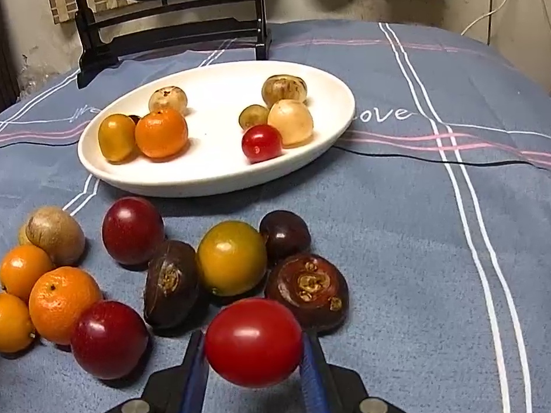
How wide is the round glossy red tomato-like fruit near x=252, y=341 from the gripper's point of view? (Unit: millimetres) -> 31 mm
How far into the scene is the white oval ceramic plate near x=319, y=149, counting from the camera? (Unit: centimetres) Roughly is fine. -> 24 cm
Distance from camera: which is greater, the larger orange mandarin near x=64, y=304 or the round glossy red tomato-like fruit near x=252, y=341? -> The larger orange mandarin
